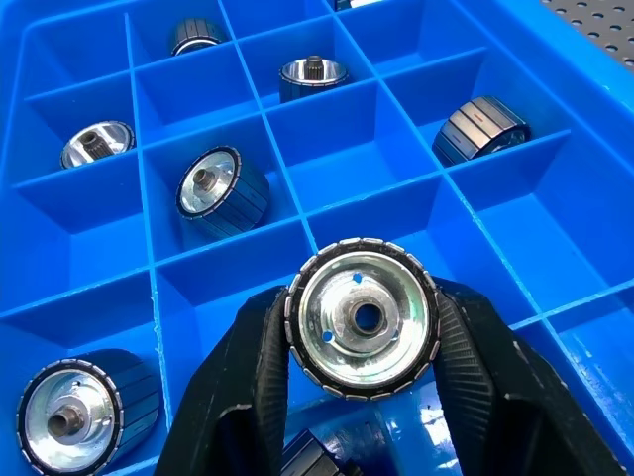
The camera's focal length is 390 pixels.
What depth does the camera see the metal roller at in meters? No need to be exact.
Looks like 0.10 m.
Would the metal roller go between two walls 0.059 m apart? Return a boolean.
True
